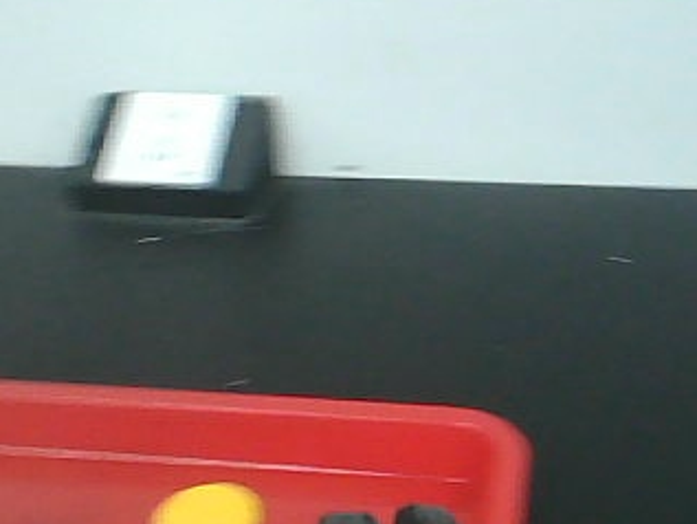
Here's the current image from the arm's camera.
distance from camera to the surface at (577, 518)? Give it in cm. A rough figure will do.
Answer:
approximately 52 centimetres
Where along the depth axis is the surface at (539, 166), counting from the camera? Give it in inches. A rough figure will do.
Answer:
approximately 35 inches
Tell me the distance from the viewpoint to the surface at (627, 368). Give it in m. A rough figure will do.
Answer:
approximately 0.64 metres
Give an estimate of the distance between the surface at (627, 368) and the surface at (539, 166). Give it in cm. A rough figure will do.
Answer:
approximately 28 centimetres
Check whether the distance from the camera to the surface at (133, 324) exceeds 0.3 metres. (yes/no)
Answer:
yes
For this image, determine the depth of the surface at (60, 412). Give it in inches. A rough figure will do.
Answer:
approximately 23 inches
